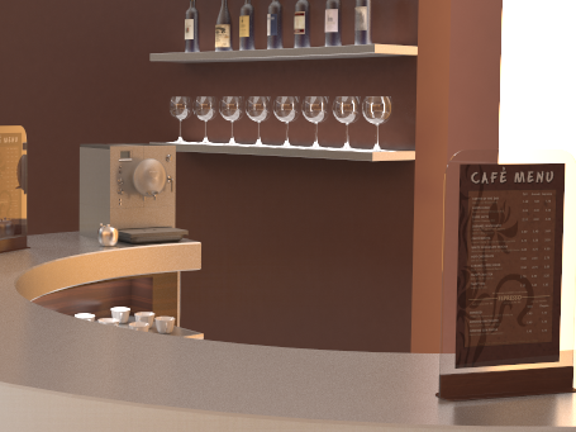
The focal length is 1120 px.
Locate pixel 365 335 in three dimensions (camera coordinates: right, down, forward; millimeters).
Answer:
(325, 507, 4881)

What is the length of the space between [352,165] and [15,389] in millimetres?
3103

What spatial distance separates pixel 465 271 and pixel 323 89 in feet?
10.2

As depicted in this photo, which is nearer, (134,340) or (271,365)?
(271,365)

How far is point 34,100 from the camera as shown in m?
5.94

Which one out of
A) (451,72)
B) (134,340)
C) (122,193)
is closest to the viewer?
(134,340)

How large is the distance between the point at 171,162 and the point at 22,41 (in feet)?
7.40

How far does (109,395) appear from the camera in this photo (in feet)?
6.10

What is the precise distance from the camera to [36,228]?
6.01 metres

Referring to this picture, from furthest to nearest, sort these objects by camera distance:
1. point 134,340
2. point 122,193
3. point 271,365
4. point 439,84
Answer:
point 439,84, point 122,193, point 134,340, point 271,365

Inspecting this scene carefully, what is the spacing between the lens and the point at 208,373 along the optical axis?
6.70 ft

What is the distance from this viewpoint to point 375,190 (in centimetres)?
479

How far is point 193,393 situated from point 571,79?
3.48m

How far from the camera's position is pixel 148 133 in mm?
5613

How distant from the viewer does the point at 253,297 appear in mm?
5308

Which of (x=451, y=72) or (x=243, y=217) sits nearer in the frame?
(x=243, y=217)

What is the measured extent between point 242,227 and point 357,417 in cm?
356

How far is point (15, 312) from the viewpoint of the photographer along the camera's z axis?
101 inches

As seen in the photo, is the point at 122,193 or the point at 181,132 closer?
the point at 122,193

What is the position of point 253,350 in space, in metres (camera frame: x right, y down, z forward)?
(-0.07, 0.27, 2.25)

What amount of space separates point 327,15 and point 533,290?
292 centimetres

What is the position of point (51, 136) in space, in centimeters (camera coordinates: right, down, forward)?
(-127, -43, 591)

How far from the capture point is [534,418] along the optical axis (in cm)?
182
